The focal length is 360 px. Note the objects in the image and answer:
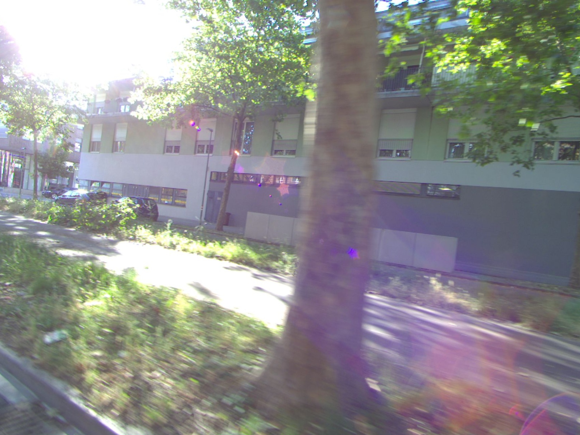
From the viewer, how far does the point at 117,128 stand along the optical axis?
35.1 meters

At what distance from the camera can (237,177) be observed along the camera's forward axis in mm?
26823

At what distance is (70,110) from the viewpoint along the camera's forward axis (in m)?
30.2

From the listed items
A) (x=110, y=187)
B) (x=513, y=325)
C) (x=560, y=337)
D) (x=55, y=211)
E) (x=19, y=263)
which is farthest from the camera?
(x=110, y=187)

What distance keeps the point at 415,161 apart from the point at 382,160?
18.6 metres

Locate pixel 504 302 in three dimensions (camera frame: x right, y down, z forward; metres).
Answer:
(3.84, 1.46, 6.24)

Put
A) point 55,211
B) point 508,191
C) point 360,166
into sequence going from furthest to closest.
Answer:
point 508,191 → point 55,211 → point 360,166

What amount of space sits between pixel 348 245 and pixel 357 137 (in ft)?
2.09

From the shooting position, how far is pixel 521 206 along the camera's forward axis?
16.6 meters

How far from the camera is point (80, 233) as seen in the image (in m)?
10.7

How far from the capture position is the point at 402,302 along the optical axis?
6.03 meters

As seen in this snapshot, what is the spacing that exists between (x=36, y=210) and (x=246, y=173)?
44.6 feet

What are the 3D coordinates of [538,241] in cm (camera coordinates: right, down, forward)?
(1153, 105, 1618)

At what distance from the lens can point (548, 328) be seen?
17.1 feet

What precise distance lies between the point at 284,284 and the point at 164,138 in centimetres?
2780

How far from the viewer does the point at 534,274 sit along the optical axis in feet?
50.5

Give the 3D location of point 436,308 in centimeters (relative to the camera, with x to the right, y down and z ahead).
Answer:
(246, 147, 589)

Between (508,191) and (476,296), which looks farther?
(508,191)

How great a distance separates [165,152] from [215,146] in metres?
5.94

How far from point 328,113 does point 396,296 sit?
16.1 feet

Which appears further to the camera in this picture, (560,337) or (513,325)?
(513,325)

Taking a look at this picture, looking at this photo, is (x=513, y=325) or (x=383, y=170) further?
(x=513, y=325)

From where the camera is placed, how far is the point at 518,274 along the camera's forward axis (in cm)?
1488
